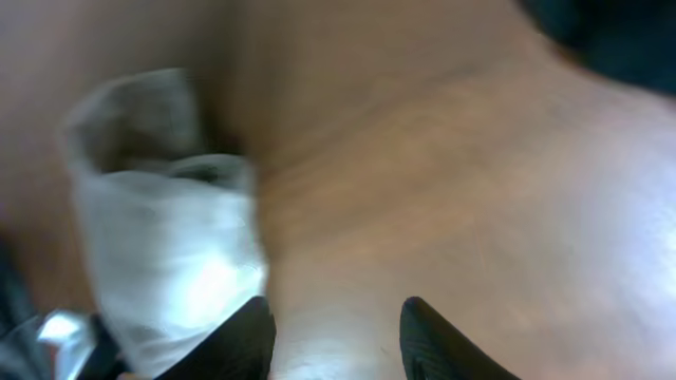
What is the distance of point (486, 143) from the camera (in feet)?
0.796

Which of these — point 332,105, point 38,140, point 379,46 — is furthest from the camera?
point 38,140

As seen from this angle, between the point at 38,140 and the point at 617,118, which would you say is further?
the point at 38,140

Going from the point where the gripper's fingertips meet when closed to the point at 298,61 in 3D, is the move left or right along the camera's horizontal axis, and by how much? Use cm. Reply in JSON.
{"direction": "left", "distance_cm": 3.0}

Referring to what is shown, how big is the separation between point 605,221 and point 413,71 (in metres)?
0.164

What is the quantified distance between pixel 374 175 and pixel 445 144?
2.36 inches

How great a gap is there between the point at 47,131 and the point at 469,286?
0.518 metres

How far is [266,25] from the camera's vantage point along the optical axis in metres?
0.289

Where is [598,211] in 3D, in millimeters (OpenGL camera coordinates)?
(174, -15, -225)

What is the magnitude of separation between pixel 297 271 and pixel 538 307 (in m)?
0.200

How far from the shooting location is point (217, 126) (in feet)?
1.074

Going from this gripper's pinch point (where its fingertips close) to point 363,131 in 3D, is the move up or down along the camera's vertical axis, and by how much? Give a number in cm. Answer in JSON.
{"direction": "up", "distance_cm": 8.1}

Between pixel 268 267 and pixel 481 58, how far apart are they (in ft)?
0.841

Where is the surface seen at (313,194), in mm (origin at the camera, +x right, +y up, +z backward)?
(-19, -5, -302)

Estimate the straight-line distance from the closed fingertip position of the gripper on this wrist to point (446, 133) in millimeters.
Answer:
192

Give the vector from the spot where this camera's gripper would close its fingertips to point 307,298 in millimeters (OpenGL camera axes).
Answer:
(-26, -69, -232)

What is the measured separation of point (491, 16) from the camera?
22.6cm

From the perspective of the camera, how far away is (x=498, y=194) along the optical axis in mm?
246

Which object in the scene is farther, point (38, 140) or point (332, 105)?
point (38, 140)

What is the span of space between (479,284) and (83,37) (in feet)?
1.536

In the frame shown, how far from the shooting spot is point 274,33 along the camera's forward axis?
28.7 cm

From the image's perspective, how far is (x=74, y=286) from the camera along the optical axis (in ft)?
1.548

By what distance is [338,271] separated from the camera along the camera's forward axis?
0.308 metres

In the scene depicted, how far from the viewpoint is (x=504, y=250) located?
0.826ft

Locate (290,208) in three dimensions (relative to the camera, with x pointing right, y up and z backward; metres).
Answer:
(-0.040, -0.018, -0.314)

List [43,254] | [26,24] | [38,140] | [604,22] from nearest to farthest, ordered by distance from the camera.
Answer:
1. [604,22]
2. [26,24]
3. [38,140]
4. [43,254]
